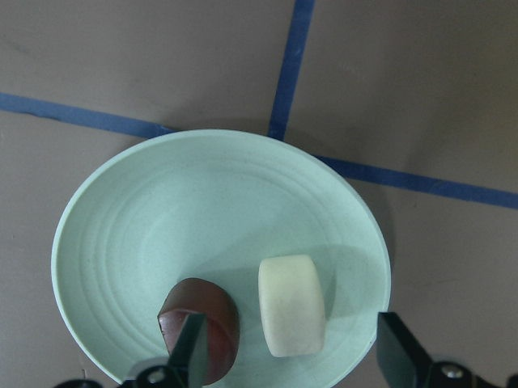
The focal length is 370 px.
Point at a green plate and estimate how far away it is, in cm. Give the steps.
Location: (204, 202)
Opposite edges: (52, 258), (388, 258)
Apparent size = 388 - 52 = 336 px
Physical size ~ 19.1 cm
Distance = focal length * physical size / apparent size = 370 * 19.1 / 336 = 21.0 cm
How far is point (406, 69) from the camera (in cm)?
19.9
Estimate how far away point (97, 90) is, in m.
0.20
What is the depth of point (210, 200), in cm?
22.5
